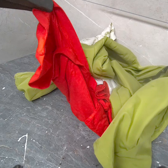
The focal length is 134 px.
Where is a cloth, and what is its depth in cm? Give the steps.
Position in the image: (67, 68)
Endpoints: (39, 89), (87, 61)
Span in the image = √((87 - 39)² + (89 - 61)²) = 56 px
Physical span ≈ 9.8 cm
Depth = focal length × physical span / span in the image = 134 × 9.8 / 56 = 23.4 cm
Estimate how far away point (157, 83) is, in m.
0.257
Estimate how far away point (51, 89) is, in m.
0.450
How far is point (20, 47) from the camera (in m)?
0.667
